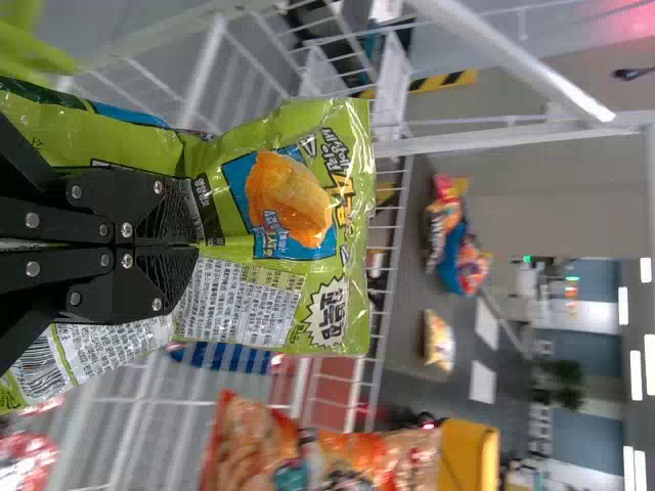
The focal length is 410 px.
[request] I need to know: is pixel 401,68 nearer the camera than pixel 376,265 is? Answer in JSON.
[reply] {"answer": false}
[request] When you look at this picture and think about how far things are from the camera, which would you say is nearer, pixel 629,243 or pixel 464,252? Answer in JSON.
[reply] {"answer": "pixel 464,252"}
[request] Which is the more distant of pixel 428,266 and pixel 498,162? Answer in JSON.
[reply] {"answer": "pixel 498,162"}
[request] Check: pixel 461,203 nearer than 13 ft to camera? Answer in JSON.
[reply] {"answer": true}
[request] How far is pixel 461,203 located from pixel 428,266 in feet? Answer in JSON.
[reply] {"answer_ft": 1.2}
[request] Let me check the distance from pixel 401,68 to pixel 498,162. [feet] Answer in JSON.
[reply] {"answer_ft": 2.2}
[request] Measure pixel 629,243 to pixel 464,252, straight line. [feet] Answer in JSON.
[reply] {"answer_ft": 3.0}
